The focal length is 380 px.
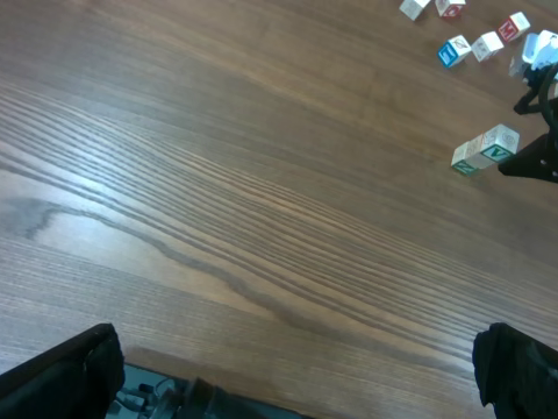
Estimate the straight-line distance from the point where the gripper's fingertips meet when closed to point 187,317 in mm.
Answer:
335

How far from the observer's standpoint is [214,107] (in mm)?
473

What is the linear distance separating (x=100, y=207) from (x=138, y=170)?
2.24 inches

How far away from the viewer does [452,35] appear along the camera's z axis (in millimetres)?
585

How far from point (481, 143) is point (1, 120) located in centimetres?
55.6

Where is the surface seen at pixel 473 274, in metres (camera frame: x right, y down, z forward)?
(0.257, 0.085, 0.480)

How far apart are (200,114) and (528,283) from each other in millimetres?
489

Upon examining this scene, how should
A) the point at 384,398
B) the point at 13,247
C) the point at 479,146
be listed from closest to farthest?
1. the point at 13,247
2. the point at 384,398
3. the point at 479,146

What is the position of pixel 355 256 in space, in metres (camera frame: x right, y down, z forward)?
(0.093, 0.058, 0.456)

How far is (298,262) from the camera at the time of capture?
1.448 ft

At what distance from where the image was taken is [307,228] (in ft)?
1.49

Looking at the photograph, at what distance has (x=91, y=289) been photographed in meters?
0.40

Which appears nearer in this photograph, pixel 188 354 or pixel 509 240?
pixel 188 354

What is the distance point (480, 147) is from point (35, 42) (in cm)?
54.9

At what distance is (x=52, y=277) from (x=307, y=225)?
27.3cm

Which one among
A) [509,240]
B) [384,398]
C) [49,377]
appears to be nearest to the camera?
[49,377]

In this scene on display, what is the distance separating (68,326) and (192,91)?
0.963 feet

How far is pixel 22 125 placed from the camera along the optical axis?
1.396 ft

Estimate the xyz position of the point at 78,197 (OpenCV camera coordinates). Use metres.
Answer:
(-0.213, -0.013, 0.416)

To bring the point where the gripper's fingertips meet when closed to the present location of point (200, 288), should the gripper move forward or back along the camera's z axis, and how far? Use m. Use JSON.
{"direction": "forward", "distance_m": 0.320}

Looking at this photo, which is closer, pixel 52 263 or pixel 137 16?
pixel 52 263

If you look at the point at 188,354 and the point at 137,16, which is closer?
the point at 188,354

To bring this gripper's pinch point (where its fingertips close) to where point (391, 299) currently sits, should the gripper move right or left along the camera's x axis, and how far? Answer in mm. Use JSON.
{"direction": "right", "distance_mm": 131}

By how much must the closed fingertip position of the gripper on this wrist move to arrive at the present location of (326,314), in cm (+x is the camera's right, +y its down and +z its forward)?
(4.9, 8.7, 33.6)

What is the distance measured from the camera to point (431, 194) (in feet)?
1.64

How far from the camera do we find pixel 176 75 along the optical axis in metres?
0.47

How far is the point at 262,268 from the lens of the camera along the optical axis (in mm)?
432
